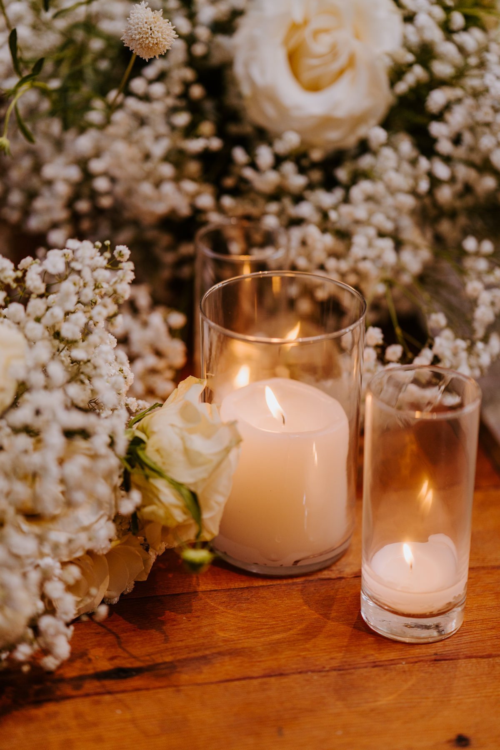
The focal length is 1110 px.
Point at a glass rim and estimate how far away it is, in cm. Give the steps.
Position in the image: (285, 340)
Opposite edges: (199, 308), (366, 308)
Apparent size = 366 − 199 = 167 px
Actual size ≈ 8.9 cm
Distance from the camera = focal length × actual size / apparent size = 1110 × 8.9 / 167 = 59.2 cm
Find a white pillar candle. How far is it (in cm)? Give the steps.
Position in the image: (286, 474)
Opposite edges: (281, 564), (290, 379)
Apparent size = √((290 − 281)² + (564 − 379)²) = 185 px
Actual size ≈ 10.3 cm
Distance from the camera = focal length × actual size / apparent size = 1110 × 10.3 / 185 = 61.8 cm
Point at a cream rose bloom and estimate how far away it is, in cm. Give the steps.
Position in the image: (186, 464)
Opposite edges: (175, 545), (197, 378)
Apparent size = √((197 − 175)² + (545 − 378)²) = 168 px
Actual size ≈ 8.4 cm
Distance from the camera = focal length × actual size / apparent size = 1110 × 8.4 / 168 = 55.5 cm
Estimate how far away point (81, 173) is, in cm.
82.6
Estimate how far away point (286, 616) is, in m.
0.600
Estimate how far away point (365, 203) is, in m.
0.808
